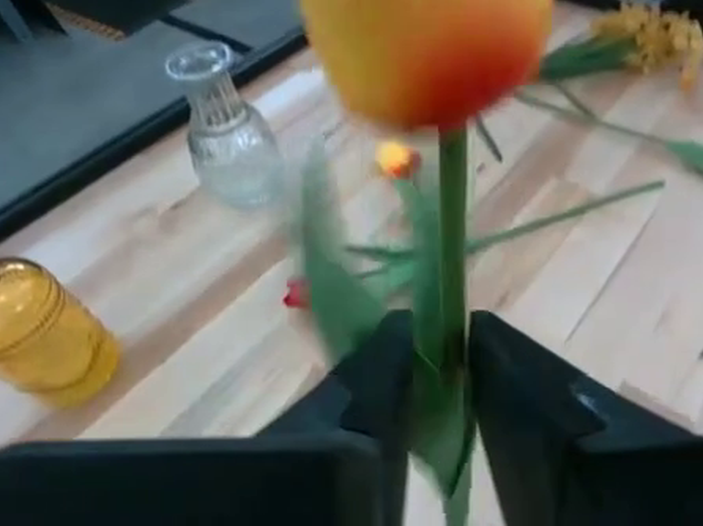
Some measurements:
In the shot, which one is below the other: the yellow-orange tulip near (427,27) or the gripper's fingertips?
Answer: the gripper's fingertips
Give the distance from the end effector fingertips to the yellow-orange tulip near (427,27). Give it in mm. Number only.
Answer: 65
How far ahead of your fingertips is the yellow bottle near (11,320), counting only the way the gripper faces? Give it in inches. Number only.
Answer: 6.4
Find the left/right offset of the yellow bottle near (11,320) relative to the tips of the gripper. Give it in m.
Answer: left 0.231
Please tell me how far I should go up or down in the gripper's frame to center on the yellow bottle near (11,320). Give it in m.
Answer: down 0.084
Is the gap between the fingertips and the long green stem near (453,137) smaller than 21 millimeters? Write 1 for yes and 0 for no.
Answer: 0
